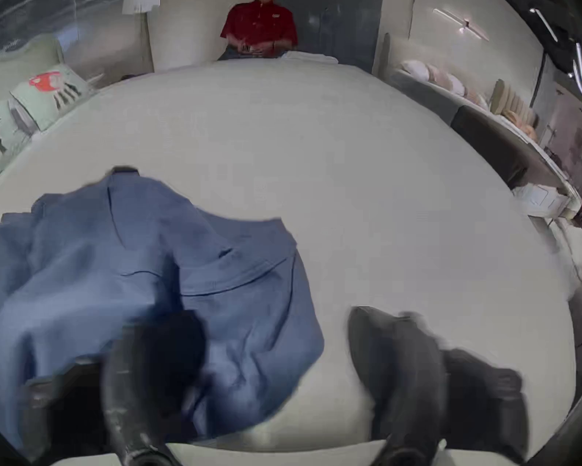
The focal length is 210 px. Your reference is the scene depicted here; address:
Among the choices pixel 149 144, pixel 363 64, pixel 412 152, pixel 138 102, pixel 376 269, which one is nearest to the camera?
pixel 376 269

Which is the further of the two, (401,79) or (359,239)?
(401,79)

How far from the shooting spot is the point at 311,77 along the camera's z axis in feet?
1.608

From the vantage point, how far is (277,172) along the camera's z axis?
18.6cm

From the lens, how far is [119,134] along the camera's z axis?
0.233m

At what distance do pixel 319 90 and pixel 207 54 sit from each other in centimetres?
237.0

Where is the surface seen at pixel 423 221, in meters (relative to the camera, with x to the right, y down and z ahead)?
(0.120, -0.009, 0.165)

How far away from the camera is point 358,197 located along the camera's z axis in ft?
0.575

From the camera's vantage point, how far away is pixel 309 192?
17.4cm

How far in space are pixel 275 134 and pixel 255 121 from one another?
49 millimetres

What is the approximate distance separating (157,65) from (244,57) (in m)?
1.780

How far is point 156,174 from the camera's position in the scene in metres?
0.172

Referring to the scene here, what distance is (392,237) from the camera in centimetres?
15.1

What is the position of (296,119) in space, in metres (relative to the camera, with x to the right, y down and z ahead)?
(0.010, -0.160, 0.266)

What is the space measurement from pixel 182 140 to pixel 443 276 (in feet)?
0.983

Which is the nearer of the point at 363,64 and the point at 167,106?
the point at 167,106

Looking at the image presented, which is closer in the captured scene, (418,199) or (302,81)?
(418,199)

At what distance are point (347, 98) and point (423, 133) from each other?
0.171 metres

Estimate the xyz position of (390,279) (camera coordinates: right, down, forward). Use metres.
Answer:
(0.067, 0.032, 0.129)

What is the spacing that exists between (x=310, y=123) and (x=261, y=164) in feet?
0.407

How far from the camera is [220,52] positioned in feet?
5.535

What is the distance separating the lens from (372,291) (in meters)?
0.123

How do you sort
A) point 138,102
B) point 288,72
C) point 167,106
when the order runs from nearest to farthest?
point 167,106
point 138,102
point 288,72
